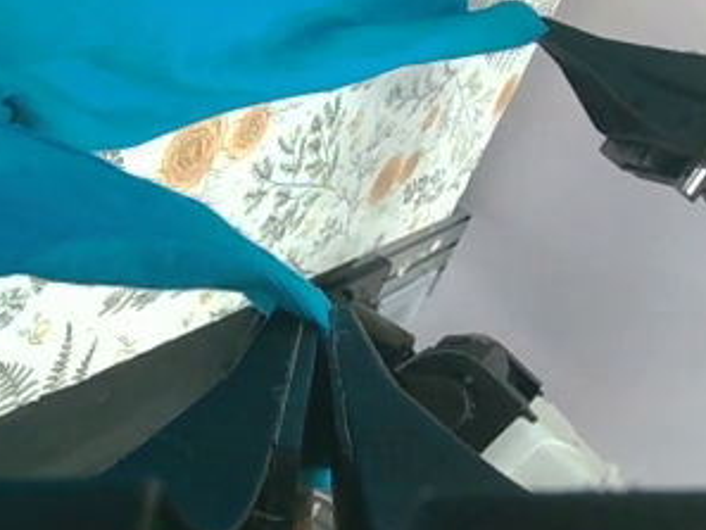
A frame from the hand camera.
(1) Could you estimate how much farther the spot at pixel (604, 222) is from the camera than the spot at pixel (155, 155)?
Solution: 0.492 metres.
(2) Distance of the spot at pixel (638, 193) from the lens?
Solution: 0.821 metres.
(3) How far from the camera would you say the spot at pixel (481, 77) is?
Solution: 0.688 metres.
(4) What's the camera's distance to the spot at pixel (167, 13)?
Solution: 0.301 metres.
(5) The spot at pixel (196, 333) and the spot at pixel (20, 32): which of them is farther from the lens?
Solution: The spot at pixel (196, 333).
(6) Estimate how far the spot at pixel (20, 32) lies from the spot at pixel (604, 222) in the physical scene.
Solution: 0.673 metres.
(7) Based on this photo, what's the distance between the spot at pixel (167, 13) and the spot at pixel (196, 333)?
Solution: 0.214 metres.
